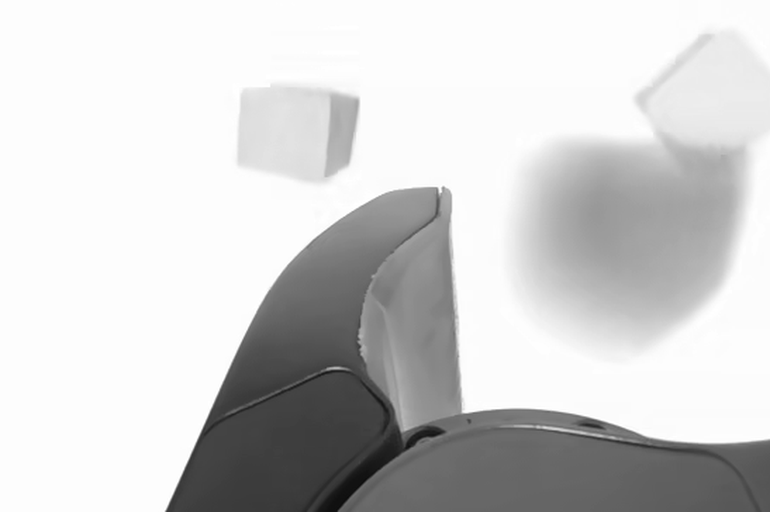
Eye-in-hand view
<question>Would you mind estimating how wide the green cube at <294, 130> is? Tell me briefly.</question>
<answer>Roughly 4.8 centimetres.</answer>
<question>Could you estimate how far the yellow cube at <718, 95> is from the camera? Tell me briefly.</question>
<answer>It's about 21.1 centimetres away.</answer>
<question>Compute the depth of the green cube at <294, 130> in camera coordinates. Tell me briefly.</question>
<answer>The camera is 22.3 centimetres from the green cube at <294, 130>.</answer>
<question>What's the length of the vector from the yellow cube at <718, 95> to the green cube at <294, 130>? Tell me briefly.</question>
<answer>About 16.7 centimetres apart.</answer>
